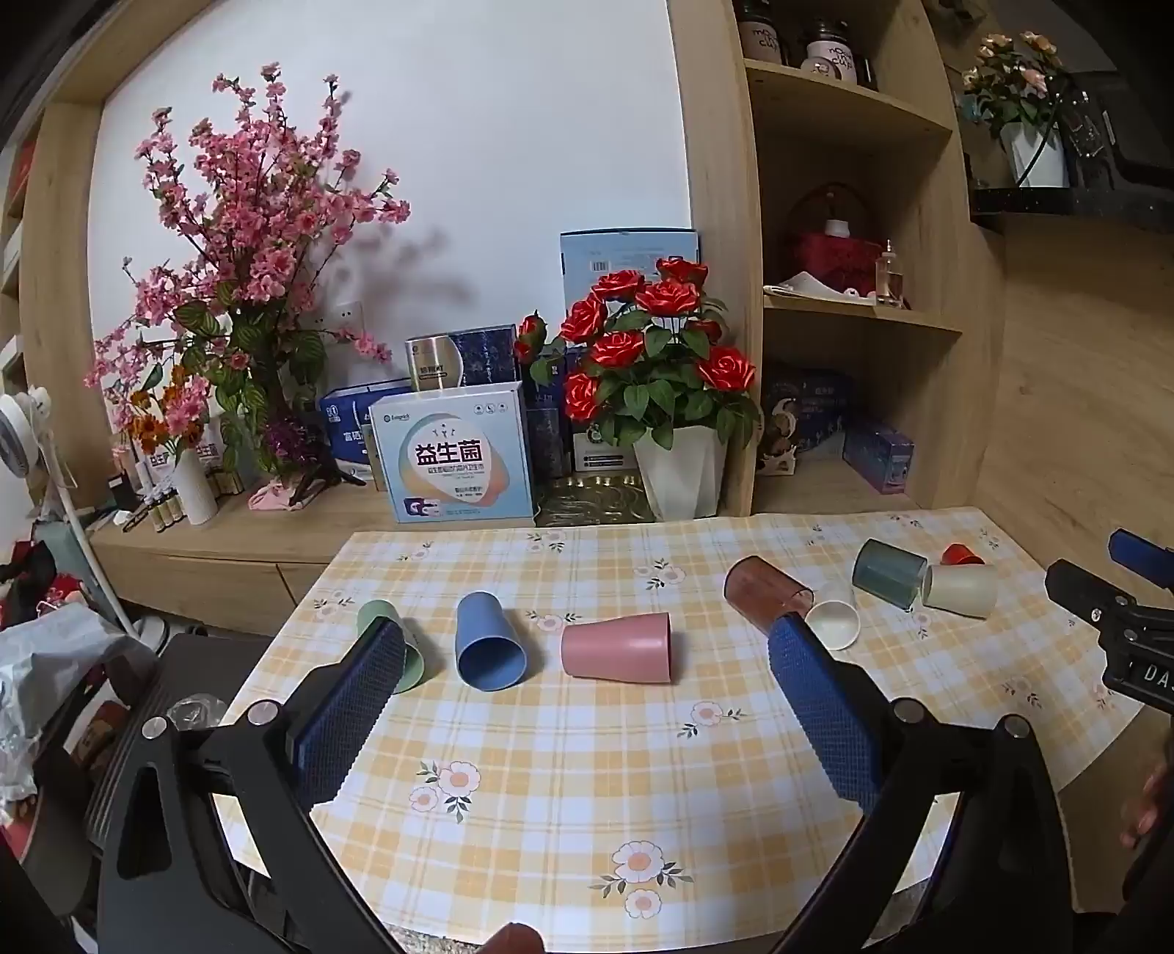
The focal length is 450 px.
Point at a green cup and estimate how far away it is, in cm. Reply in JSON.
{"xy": [376, 604], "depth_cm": 47.9}
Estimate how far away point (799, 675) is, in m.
0.094
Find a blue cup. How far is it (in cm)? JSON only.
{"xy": [491, 657], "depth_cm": 46.2}
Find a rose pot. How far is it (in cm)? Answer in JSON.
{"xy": [682, 478], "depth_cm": 69.5}
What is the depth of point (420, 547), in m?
0.687
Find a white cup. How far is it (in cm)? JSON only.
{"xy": [833, 617], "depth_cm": 43.3}
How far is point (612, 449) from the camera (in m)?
0.942
